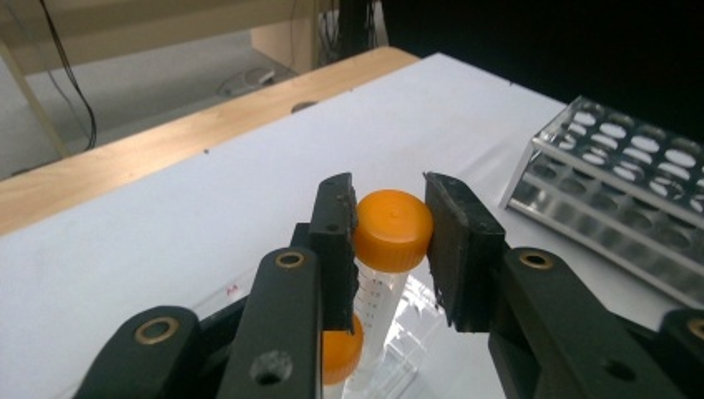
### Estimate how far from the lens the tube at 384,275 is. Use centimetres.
10.0 cm.

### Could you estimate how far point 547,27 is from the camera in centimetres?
95.9 cm.

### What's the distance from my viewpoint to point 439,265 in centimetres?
9.4 cm.

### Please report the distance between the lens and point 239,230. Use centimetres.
28.0 cm.

